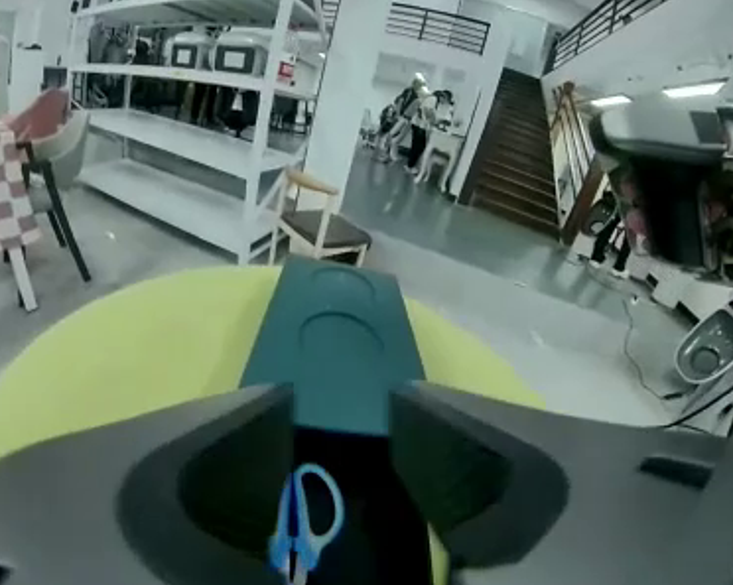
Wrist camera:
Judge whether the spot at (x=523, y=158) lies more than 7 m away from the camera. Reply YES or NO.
NO.
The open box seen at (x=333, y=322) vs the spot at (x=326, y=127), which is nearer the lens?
The open box seen at (x=333, y=322) is the nearer one.
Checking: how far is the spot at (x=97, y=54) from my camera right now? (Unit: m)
The camera is 2.77 m from the spot at (x=97, y=54).
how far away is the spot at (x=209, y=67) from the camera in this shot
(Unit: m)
The spot at (x=209, y=67) sits about 1.20 m away.
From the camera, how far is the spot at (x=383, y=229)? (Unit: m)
I'd estimate 1.93 m.
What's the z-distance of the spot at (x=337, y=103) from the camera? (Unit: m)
Approximately 1.39 m.
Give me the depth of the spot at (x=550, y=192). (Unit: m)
Depth: 3.44 m.
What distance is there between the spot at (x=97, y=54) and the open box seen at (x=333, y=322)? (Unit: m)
It's about 6.33 m.
